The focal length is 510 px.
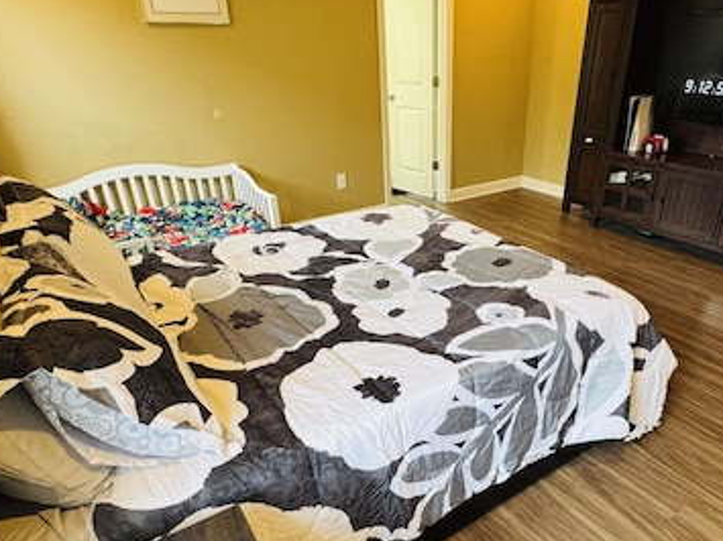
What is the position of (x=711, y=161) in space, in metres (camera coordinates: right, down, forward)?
(2.47, -0.75, 3.44)

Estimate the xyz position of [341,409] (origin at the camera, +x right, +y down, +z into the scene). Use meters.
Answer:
(-0.04, 0.37, 1.31)

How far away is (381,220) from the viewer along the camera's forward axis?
2.67 m

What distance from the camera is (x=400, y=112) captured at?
17.4 ft

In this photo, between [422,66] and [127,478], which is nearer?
[127,478]

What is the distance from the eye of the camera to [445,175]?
16.2 ft

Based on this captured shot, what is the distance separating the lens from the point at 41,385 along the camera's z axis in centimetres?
102

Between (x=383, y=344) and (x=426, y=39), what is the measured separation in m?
3.83

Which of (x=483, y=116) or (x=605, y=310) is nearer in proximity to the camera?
(x=605, y=310)

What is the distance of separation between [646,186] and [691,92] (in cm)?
68

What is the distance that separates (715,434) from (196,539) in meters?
2.00

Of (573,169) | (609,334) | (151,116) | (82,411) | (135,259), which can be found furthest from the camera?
(573,169)

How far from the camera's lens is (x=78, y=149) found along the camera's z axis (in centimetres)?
346

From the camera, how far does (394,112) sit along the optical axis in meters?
5.36

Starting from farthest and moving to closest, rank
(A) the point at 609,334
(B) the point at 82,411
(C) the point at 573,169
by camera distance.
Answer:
(C) the point at 573,169 > (A) the point at 609,334 > (B) the point at 82,411

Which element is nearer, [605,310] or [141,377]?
[141,377]

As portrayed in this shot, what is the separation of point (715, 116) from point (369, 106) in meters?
2.52

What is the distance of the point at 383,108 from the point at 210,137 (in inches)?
54.9

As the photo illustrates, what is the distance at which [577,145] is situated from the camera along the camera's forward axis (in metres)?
4.29

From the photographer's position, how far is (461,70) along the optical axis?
4.71 m

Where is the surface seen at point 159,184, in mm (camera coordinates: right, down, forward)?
(-1274, -526, 3665)

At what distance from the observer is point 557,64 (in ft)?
15.8

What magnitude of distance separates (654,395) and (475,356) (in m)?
0.91
